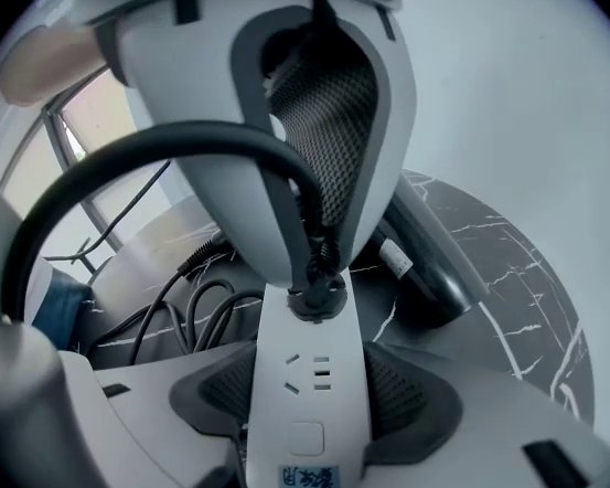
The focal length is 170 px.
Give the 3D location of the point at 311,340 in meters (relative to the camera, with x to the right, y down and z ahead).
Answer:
(0.002, 0.042, 0.065)

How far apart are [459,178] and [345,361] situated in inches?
18.31

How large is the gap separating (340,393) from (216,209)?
80 millimetres

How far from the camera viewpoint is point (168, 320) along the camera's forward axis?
0.130m

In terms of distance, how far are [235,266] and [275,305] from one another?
0.110m

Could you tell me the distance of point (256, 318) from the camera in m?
0.123

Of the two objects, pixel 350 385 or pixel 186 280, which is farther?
pixel 186 280

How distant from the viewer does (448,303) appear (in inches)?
2.90

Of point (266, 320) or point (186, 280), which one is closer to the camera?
point (266, 320)

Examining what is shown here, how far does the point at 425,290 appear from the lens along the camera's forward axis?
88 mm

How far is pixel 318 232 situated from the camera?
74mm

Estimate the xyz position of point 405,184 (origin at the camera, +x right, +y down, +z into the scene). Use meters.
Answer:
(0.084, -0.051, 0.124)

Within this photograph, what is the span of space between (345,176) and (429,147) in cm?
46.5

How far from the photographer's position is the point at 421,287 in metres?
0.090

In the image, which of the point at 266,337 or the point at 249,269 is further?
the point at 249,269

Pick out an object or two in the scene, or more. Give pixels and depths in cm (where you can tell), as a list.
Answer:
- black hair dryer (434,274): 8.5 cm
- white power strip (306,400): 4.8 cm
- black plug (314,295): 7.4 cm
- thick black cord (131,157)

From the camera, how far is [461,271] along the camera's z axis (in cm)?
7.8

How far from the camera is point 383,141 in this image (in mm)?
65
